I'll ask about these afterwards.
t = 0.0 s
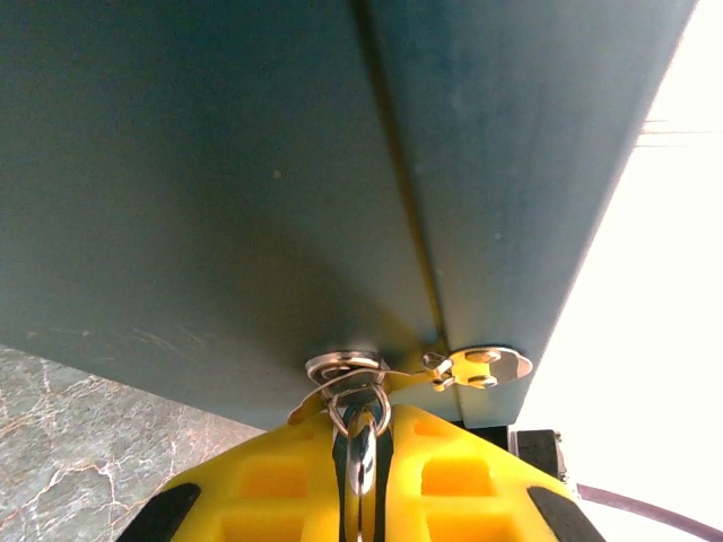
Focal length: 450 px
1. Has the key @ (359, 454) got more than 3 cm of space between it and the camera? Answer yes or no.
Yes
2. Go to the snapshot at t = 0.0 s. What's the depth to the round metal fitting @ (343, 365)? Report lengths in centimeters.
7.9
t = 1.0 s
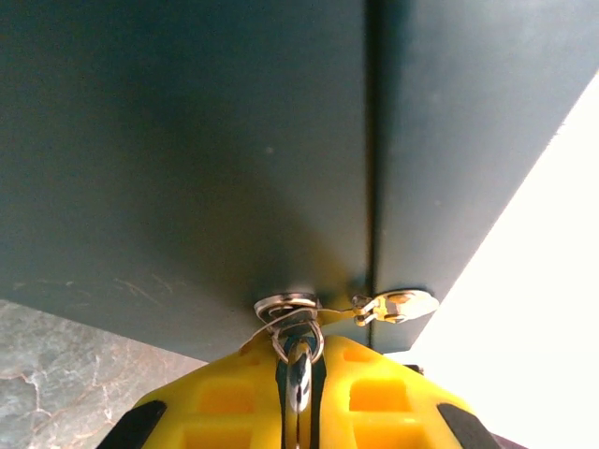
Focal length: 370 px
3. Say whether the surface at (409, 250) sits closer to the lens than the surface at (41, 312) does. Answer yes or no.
Yes
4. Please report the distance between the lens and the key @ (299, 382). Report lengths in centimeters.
6.7
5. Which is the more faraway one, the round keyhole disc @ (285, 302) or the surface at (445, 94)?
round keyhole disc @ (285, 302)
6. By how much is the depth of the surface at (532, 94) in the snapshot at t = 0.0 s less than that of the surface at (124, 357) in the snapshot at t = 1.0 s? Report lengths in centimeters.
12.1
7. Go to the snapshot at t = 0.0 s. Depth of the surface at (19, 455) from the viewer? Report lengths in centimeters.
11.1
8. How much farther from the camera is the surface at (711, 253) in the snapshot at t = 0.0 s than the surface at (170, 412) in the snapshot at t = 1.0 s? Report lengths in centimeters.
50.5
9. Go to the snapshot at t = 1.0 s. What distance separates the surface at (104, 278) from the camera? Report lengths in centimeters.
6.4
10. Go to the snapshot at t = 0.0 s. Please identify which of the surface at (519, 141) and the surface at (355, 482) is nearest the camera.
surface at (519, 141)
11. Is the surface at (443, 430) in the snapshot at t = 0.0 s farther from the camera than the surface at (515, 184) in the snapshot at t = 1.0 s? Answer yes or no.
Yes
